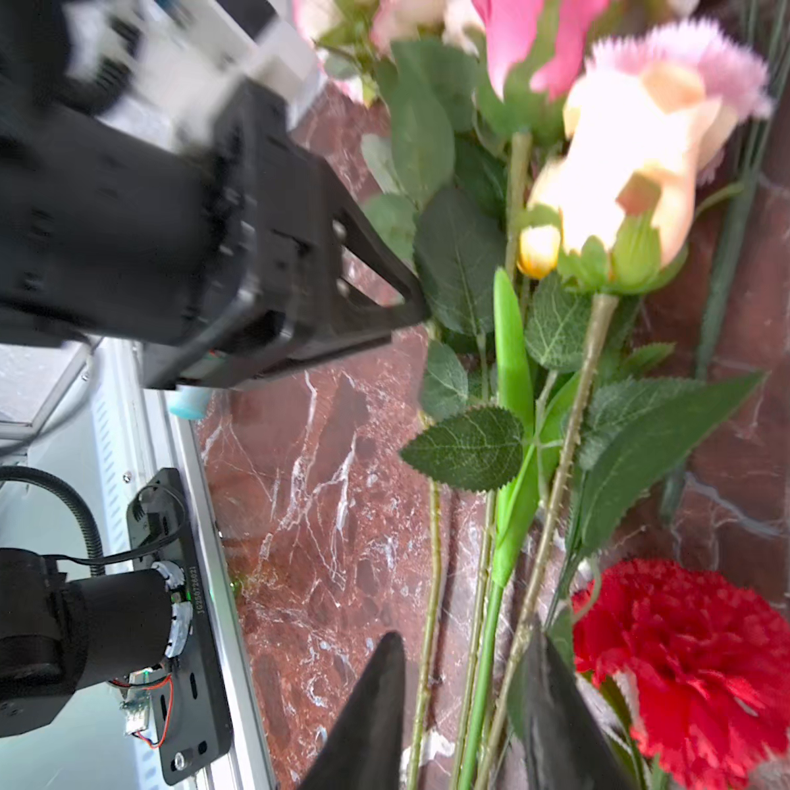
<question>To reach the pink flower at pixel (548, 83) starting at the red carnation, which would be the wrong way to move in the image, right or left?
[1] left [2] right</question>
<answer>2</answer>
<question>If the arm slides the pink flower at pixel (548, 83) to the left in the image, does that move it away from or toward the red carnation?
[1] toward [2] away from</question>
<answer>2</answer>
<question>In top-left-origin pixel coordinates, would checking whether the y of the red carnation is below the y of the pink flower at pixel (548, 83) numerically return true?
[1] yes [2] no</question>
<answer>2</answer>
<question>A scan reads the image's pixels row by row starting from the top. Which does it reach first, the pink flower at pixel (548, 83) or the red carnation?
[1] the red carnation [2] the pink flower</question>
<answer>2</answer>
